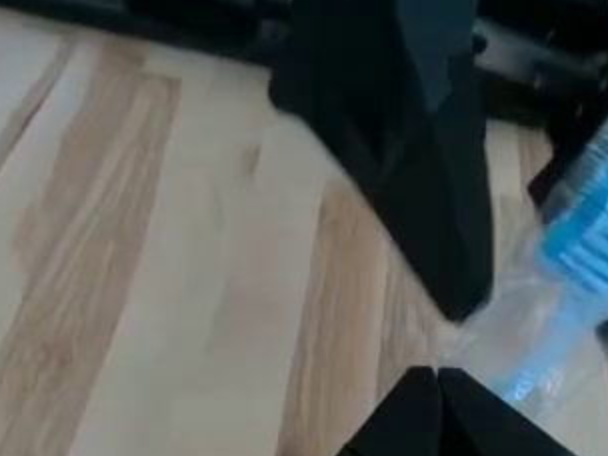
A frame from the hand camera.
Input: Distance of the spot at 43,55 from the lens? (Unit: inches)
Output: 17.8 inches.
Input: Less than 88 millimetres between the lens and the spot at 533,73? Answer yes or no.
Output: No.
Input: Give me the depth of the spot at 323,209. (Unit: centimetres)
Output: 39.6 centimetres.
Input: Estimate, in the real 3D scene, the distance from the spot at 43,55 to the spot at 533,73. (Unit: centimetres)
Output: 37.3 centimetres.
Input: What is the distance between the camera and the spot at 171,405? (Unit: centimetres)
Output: 30.2 centimetres.
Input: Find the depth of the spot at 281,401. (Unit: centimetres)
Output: 31.0 centimetres.
